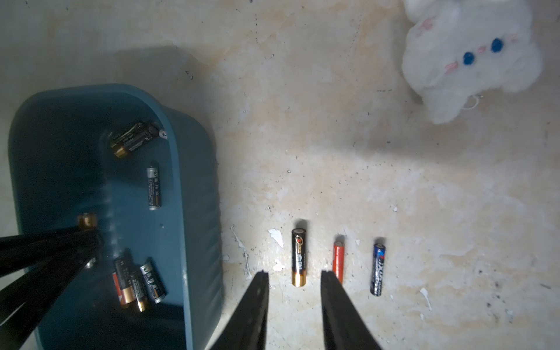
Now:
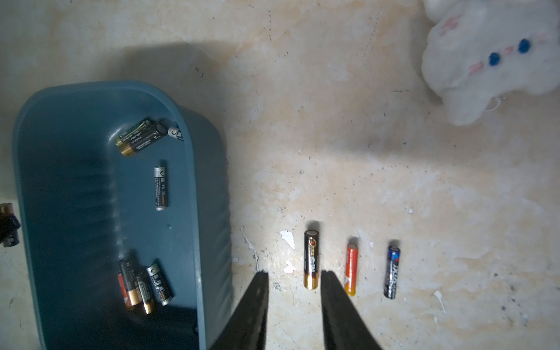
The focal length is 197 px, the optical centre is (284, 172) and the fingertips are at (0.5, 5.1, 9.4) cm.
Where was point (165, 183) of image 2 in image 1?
[158, 184]
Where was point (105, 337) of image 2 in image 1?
[100, 334]
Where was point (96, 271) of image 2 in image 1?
[92, 270]
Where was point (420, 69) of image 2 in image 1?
[401, 69]
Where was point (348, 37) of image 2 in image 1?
[331, 39]
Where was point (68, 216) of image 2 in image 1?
[63, 216]
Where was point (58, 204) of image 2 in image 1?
[54, 205]
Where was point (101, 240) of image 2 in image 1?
[97, 239]
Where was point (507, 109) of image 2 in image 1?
[488, 107]
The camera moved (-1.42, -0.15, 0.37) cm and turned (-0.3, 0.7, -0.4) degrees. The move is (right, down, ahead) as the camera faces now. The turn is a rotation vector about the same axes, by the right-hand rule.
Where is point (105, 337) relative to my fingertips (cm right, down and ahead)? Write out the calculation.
Same point in image 1: (100, 334)
Lens distortion: small
Without the rotation = (100, 334) rotated by (0.3, -0.7, 0.4) degrees = (95, 333)
Shift in x = 95 - 105 = -10 px
Pixels from centre = 95 - 284 = -189 px
Depth = (focal length × move right - pixels from centre × move ahead) / shift = (197 × (-1.42) - (-189) × 0.37) / (-10) = (-279.74 - (-69.93)) / (-10) = -209.81 / (-10) = 21.0 cm
Right of the camera ≈ -19.3 cm
Down from the camera ≈ 16.5 cm
Offset = (right, down, depth) - fingertips = (-19.3, 16.5, 21.0) - (0.5, 5.1, 9.4) = (-19.8, 11.4, 11.6) cm
Is that point where the fingertips would close? no
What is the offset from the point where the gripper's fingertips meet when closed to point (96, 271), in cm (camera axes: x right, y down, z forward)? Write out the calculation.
Same point in image 1: (92, 270)
Lens distortion: small
Without the rotation = (92, 270) rotated by (0.3, -0.7, 0.4) degrees = (87, 269)
Shift in x = 87 - 96 = -9 px, too small to triangulate
Estimated depth ≈ 20.3 cm
Right of the camera ≈ -19.5 cm
Down from the camera ≈ 9.6 cm
Offset = (right, down, depth) - fingertips = (-19.5, 9.6, 20.3) - (0.5, 5.1, 9.4) = (-20.0, 4.5, 10.9) cm
Is that point where the fingertips would close? no
